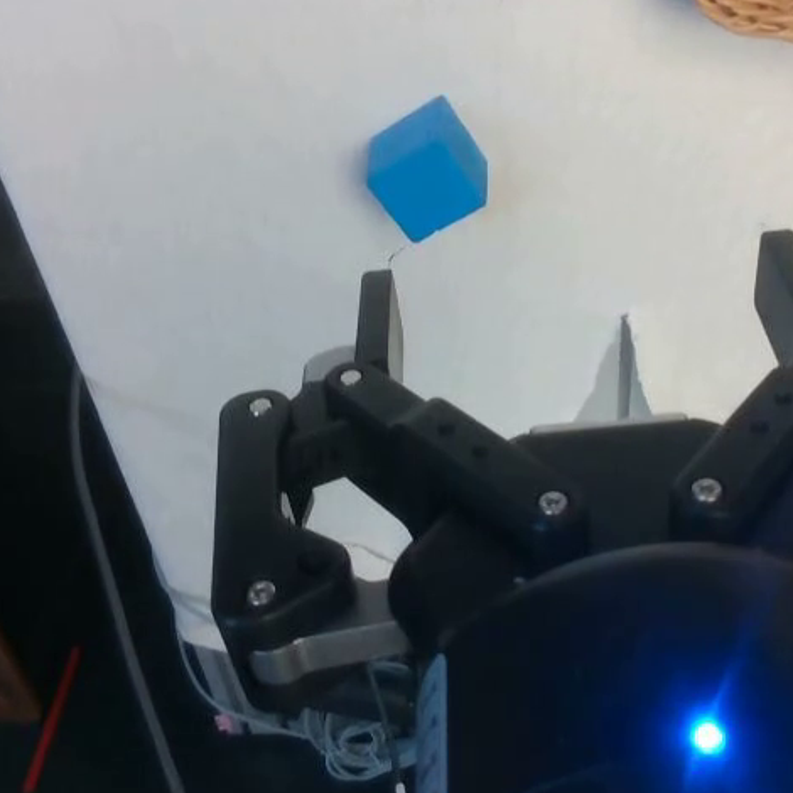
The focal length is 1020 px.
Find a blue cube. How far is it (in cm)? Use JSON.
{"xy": [427, 167], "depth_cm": 55.0}
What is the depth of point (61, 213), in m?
0.642
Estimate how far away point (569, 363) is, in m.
0.702
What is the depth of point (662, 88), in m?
0.569
